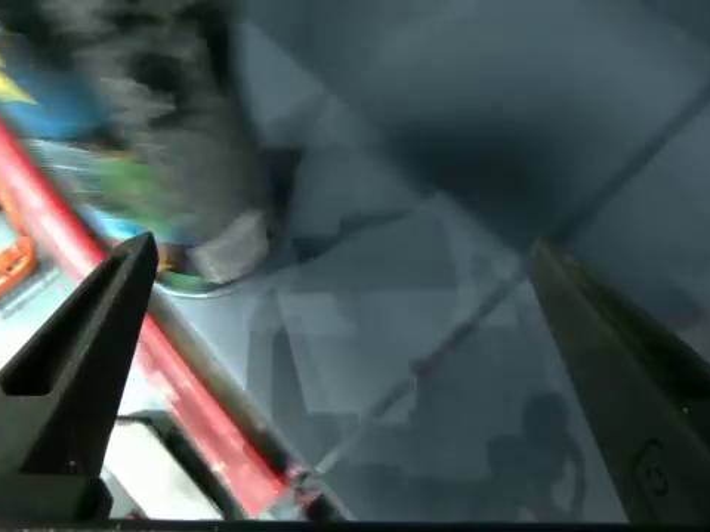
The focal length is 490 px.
1. The spot at pixel <593, 154> — depth?
25.4 cm
2. Depth estimate for the can at <173, 192>, please.
13.4 cm
3. I'd like the distance from the camera to the spot at pixel <42, 201>.
21.4 cm
4. how far away is the spot at pixel <400, 158> from the camera in this shot
24.3 cm
